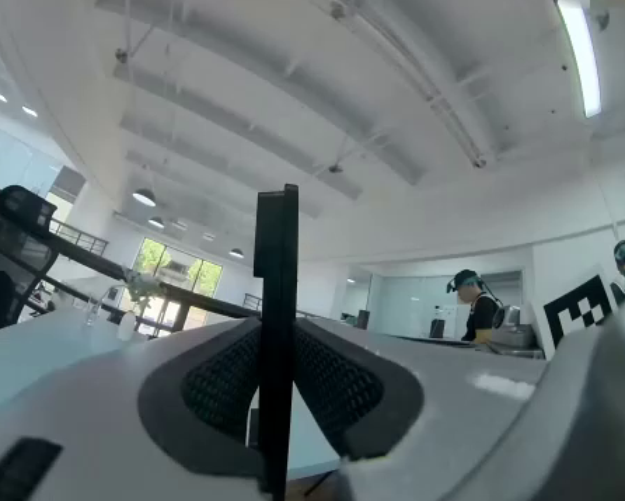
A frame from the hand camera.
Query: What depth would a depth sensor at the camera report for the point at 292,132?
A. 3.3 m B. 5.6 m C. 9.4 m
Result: A
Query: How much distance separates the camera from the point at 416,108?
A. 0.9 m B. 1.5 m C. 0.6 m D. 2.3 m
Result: D
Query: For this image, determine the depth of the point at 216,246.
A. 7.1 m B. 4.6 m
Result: A
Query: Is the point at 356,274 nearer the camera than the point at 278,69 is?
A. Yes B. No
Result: B
